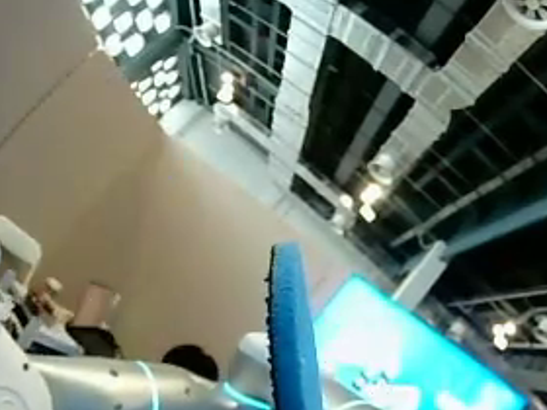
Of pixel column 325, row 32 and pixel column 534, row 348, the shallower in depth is pixel column 325, row 32.
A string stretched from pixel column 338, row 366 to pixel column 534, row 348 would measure 9.18 m.
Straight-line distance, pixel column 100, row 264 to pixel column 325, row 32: 5.21 m.
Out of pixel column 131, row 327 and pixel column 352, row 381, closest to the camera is pixel column 352, row 381.
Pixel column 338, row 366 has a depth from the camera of 1.76 m.
